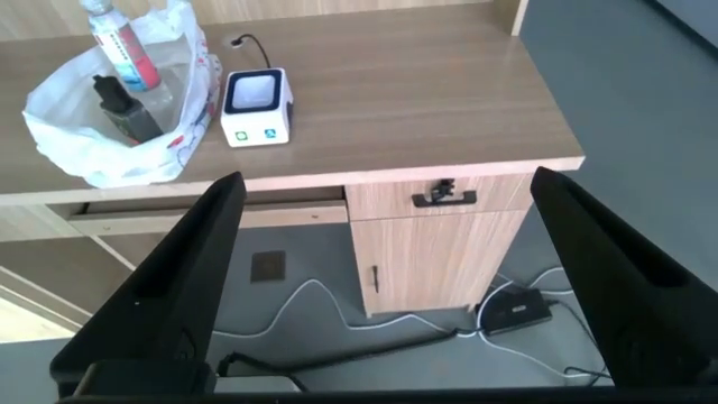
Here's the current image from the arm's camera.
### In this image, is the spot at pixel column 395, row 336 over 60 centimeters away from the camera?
yes

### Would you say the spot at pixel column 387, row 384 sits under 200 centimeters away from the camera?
yes

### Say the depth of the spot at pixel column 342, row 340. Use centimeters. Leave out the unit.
112.4

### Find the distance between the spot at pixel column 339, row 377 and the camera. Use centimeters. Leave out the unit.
106.8

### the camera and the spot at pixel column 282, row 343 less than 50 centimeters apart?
no

